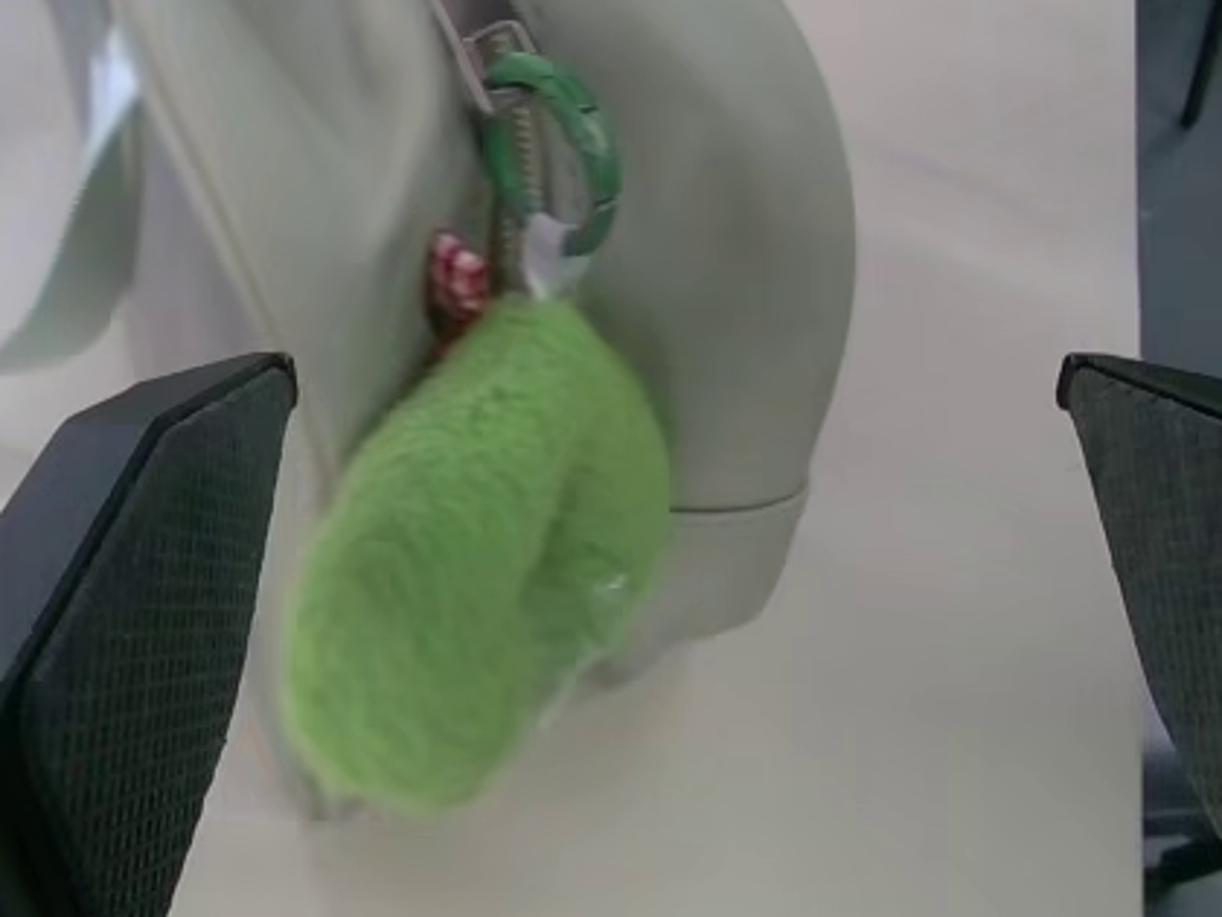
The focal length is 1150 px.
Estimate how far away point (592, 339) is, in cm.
13.8
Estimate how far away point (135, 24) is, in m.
0.132
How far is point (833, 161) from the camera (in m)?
0.145
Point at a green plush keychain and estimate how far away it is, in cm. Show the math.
Location: (490, 542)
Edges: (298, 752), (635, 382)
Size in the image = √((635 - 298)² + (752 - 382)²) = 500 px
Real size ≈ 5.7 cm
Depth = focal length · real size / size in the image = 1150 · 5.7 / 500 = 13.1 cm
